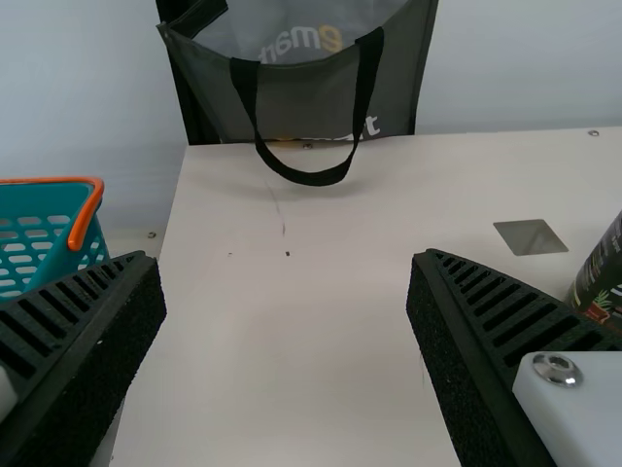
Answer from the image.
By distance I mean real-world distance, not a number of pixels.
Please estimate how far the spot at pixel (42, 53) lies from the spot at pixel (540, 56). about 87.9 cm
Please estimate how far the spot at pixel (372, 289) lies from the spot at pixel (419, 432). about 12.7 cm
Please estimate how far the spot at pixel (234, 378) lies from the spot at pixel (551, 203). about 40.9 cm
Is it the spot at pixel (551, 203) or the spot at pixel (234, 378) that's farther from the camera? the spot at pixel (551, 203)
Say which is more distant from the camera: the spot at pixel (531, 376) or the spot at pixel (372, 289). the spot at pixel (372, 289)
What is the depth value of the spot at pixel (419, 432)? about 26.3 cm
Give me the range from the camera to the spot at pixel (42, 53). about 60.6 cm
